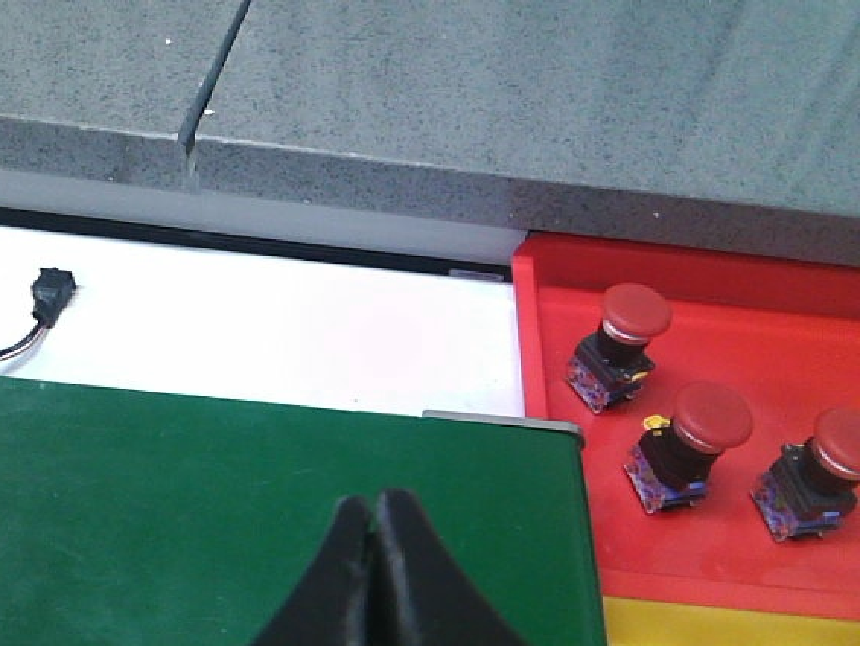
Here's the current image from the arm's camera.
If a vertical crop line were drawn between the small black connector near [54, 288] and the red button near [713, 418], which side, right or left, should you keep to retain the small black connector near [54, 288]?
left
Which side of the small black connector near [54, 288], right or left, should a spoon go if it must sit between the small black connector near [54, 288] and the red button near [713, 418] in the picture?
right
